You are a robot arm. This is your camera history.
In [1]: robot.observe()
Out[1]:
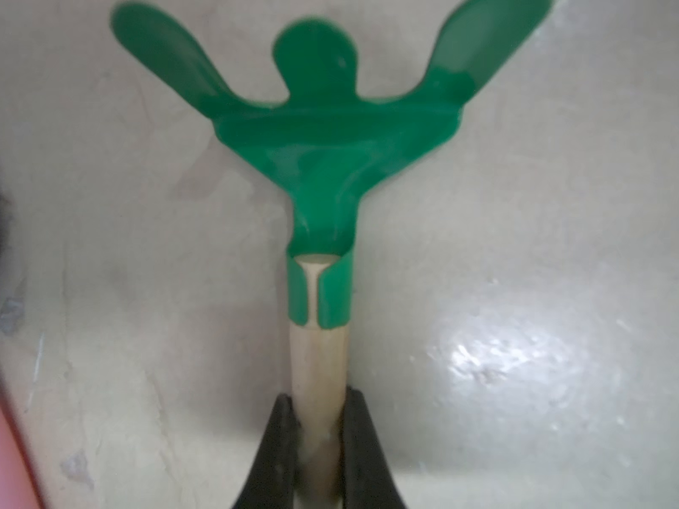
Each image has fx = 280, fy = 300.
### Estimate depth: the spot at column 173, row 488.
11.3 cm

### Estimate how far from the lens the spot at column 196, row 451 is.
10.8 cm

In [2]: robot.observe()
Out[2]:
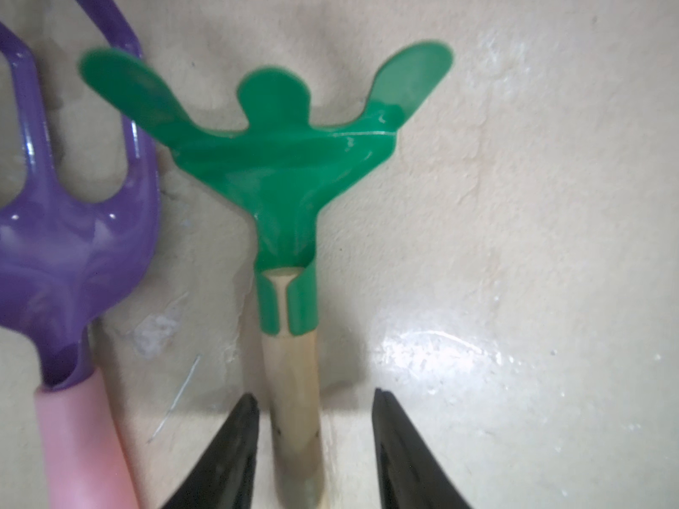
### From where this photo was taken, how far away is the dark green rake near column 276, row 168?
8.3 cm

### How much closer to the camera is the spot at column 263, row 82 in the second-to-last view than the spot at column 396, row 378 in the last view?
2.7 cm

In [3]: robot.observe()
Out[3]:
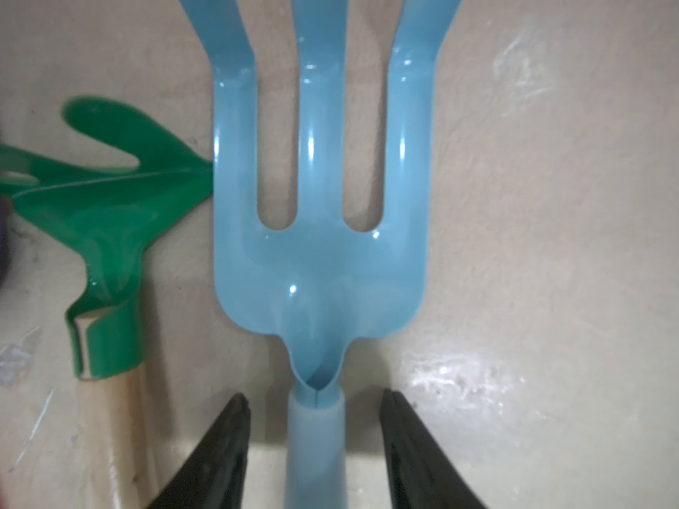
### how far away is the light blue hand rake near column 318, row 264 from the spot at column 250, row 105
4.9 cm

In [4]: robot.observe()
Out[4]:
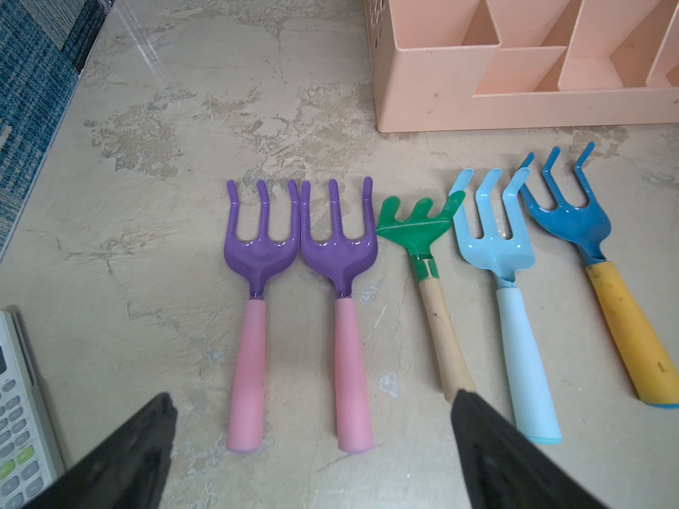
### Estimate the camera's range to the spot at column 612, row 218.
28.8 cm

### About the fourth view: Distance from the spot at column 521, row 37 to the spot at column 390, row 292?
26.6 cm

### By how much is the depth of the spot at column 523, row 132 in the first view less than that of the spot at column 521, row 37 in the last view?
21.0 cm

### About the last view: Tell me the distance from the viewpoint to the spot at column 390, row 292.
26.1 cm

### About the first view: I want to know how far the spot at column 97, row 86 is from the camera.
8.9 cm

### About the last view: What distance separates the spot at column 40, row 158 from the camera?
35.6 cm

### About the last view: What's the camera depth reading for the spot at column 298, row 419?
22.4 cm

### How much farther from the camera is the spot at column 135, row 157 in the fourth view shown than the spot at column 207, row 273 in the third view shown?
21.3 cm

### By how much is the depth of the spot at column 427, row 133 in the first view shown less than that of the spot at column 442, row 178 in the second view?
2.3 cm

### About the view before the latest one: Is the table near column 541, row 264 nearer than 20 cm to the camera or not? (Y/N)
Y

